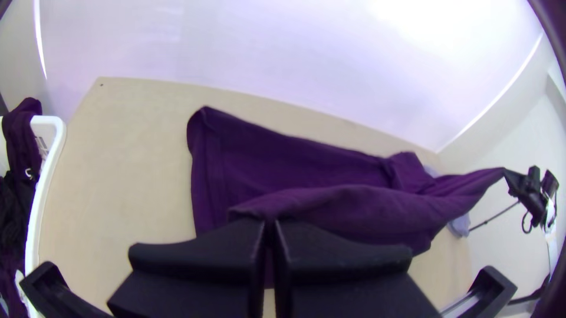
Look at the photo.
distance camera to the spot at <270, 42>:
412 millimeters
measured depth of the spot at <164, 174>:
252 millimeters
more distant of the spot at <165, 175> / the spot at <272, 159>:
the spot at <272, 159>
